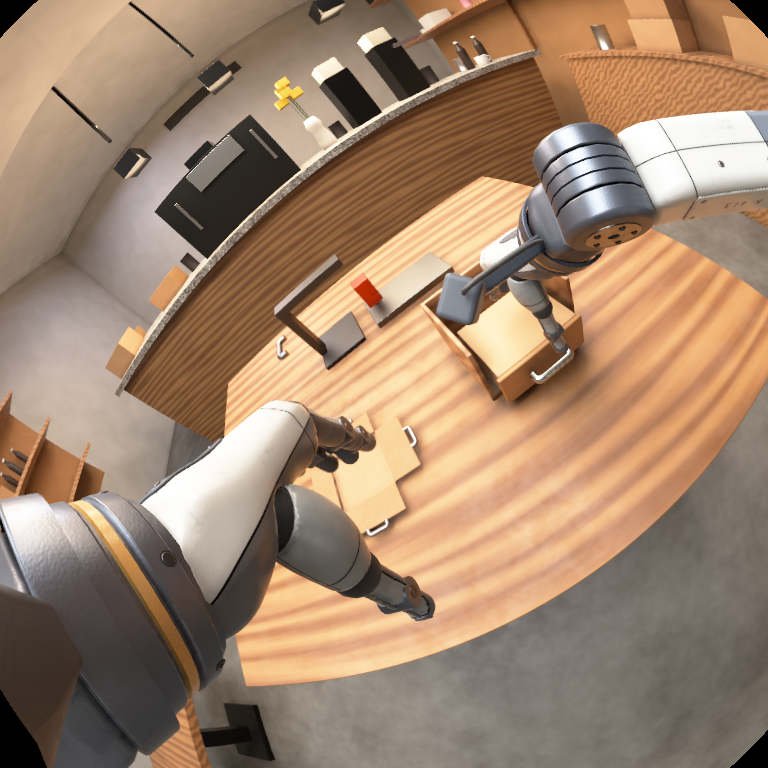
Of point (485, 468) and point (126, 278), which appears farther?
point (126, 278)

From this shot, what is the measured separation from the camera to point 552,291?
40.3 cm

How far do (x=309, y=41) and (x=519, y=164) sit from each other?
3.681m

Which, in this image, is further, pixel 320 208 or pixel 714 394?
pixel 320 208

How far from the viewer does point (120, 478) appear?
2.404 meters

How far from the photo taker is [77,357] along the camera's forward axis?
2.549 meters

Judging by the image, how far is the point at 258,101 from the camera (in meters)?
2.734

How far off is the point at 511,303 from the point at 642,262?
0.299 meters

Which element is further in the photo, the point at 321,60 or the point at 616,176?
the point at 321,60

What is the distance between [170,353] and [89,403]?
201.0cm

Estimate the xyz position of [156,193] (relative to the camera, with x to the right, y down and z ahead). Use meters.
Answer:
(-3.247, -2.719, 3.014)

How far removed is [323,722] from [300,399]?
4.941 ft

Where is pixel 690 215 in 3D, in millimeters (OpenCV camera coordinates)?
(169, -93, 93)

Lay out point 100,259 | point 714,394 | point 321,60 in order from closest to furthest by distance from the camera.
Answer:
point 714,394
point 321,60
point 100,259

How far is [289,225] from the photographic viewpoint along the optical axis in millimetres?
1681

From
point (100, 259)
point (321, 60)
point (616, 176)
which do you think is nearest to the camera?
point (616, 176)

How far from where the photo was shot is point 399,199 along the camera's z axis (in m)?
1.781

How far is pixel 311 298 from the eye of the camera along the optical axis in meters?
2.049

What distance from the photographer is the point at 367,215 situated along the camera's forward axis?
1795mm

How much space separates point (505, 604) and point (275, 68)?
17.290 ft

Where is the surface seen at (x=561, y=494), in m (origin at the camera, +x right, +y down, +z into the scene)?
(0.222, 0.138, 0.330)

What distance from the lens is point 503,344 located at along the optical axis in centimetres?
40.5

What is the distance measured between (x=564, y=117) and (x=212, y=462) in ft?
12.571
